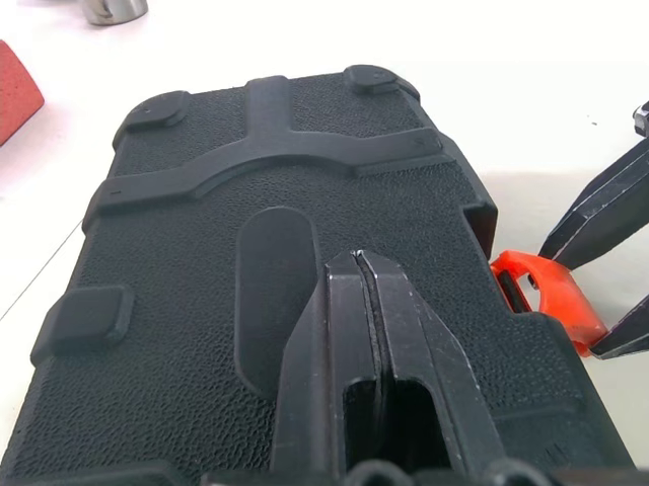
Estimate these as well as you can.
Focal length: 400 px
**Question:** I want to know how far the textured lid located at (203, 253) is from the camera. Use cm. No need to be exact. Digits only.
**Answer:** 12

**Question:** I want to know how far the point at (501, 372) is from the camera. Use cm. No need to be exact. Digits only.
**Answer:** 9

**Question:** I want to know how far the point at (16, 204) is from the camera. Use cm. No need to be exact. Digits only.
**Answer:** 24

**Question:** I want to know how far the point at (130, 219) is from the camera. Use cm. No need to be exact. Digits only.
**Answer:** 14

